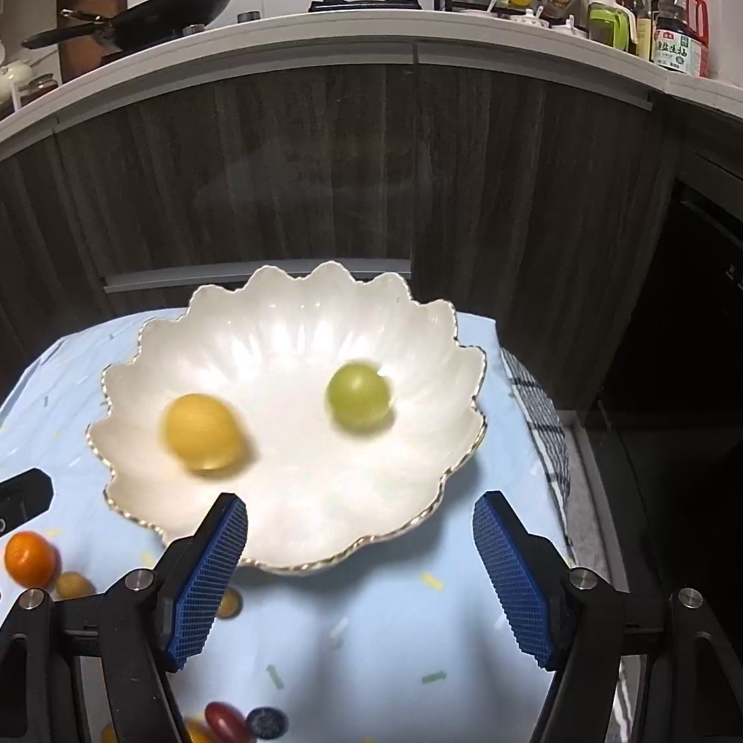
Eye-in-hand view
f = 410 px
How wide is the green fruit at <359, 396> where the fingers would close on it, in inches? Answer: 1.8 inches
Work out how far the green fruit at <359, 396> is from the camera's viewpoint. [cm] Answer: 28.4 centimetres
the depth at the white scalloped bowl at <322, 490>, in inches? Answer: 10.6 inches
